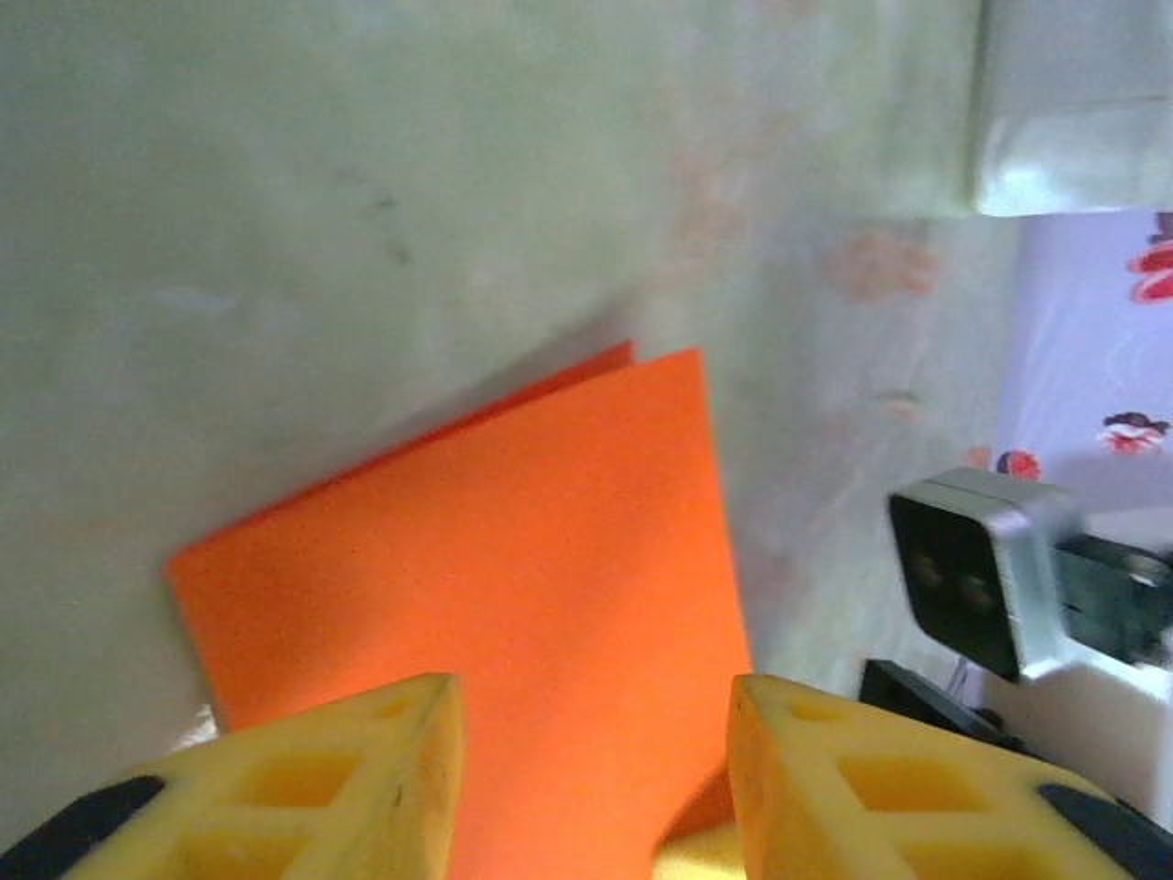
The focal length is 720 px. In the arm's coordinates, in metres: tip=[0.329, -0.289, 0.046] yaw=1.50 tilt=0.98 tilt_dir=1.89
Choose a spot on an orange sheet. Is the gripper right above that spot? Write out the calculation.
Orange sheet: at (536, 554)
Going straight down, the gripper lands at: (428, 601)
Error right in the picture ≈ 0.024 m
Error up in the picture ≈ 0.002 m
Picture right, in the arm's axes = (cos(yaw), sin(yaw)) = (cos(1.50), sin(1.50)) = (0.071, 0.997)
Picture up, in the arm's axes = (-sin(yaw), cos(yaw)) = (-0.997, 0.071)
Move = error right · picture right + error up · picture up = 0.024 · (0.071, 0.997) + 0.002 · (-0.997, 0.071) = (0.000, 0.024) m
Target = tip + move = (0.329, -0.289) + (0.000, 0.024) = (0.329, -0.265) m
Distance to move = √(0.000² + 0.024²) = 0.024 m
Lined up (within 0.02 m)? 0.024 ≥ 0.02, so no
